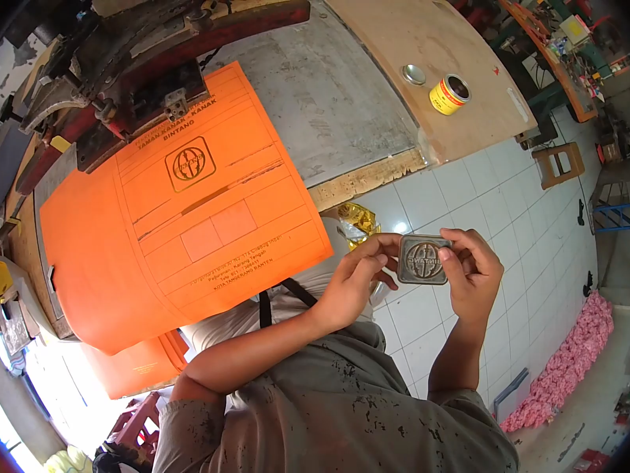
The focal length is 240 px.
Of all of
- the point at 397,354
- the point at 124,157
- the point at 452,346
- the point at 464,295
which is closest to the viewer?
the point at 464,295

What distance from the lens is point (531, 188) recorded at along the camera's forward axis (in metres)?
1.402

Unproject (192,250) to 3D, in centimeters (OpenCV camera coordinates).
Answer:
(-15.8, 1.8, 28.4)

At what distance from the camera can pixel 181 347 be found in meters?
0.666

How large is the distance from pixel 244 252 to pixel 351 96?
0.274 m

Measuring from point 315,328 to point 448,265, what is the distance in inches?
7.03

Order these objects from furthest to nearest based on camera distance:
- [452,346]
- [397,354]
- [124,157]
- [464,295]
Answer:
[397,354], [452,346], [124,157], [464,295]

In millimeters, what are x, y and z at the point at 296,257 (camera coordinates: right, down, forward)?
(-25, 28, 328)

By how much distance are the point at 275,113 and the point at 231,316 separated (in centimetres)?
41.7

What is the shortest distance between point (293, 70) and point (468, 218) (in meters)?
1.420

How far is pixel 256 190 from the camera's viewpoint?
0.296 metres

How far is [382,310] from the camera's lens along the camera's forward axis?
121.8cm

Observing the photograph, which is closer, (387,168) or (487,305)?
(487,305)

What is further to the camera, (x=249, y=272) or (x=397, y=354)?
(x=397, y=354)

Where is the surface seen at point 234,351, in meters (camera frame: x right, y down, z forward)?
(-0.113, 0.163, 0.303)

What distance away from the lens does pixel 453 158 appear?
1.103 ft

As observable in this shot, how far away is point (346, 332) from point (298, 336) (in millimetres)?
176

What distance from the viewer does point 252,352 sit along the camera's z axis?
0.297 meters

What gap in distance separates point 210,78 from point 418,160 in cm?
35.1

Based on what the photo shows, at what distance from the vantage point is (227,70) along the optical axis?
29.7 cm

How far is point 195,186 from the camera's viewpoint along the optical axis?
0.287 metres

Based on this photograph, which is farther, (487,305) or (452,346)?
(452,346)

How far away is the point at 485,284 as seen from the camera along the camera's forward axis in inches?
9.21
